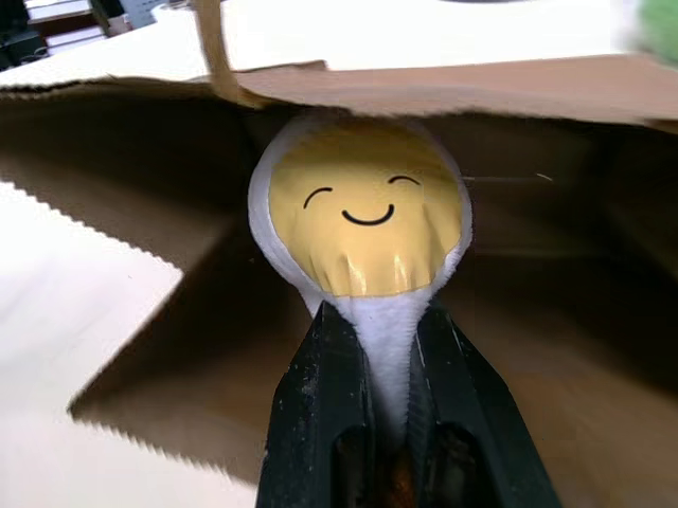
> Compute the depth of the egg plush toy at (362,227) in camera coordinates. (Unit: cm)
7.4 cm.
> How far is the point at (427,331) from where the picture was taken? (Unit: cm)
7.1 cm.
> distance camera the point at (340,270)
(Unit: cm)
7.3 cm.
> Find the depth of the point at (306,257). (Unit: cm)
8.0 cm.
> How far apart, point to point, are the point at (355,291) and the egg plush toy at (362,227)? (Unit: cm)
1.2 cm.
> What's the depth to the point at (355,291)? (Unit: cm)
7.2 cm.
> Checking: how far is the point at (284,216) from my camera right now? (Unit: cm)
8.6 cm.
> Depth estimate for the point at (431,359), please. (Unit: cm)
6.7 cm.
